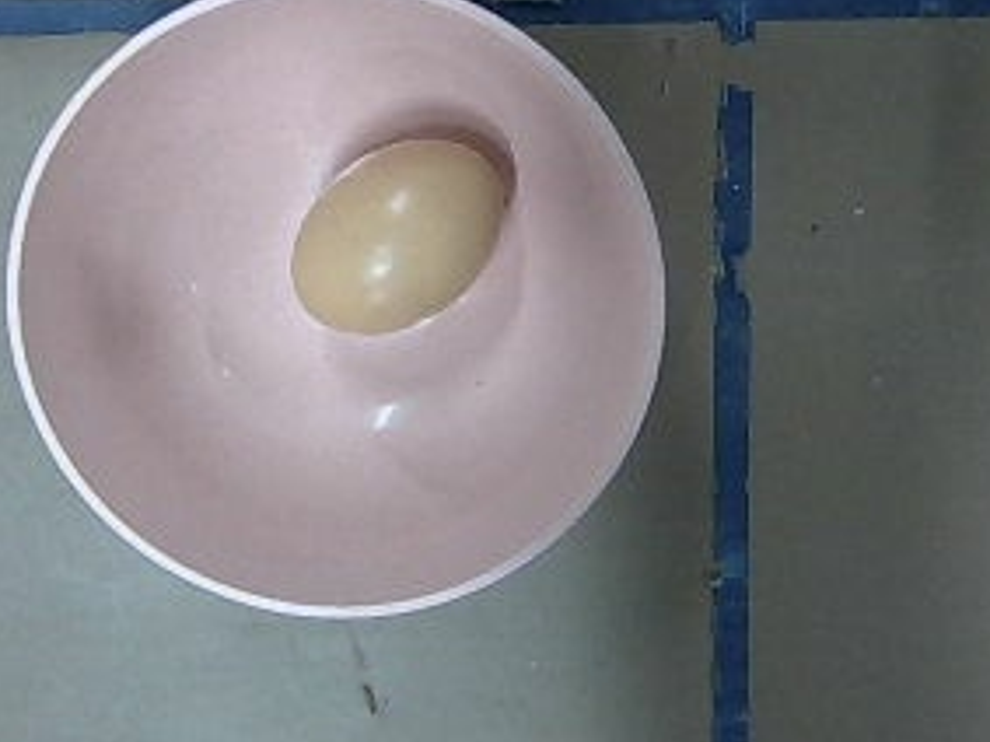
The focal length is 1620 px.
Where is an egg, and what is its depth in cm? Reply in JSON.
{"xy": [400, 232], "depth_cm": 40.2}
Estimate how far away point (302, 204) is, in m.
0.432
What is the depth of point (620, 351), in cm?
39.6
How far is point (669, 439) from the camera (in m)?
0.449
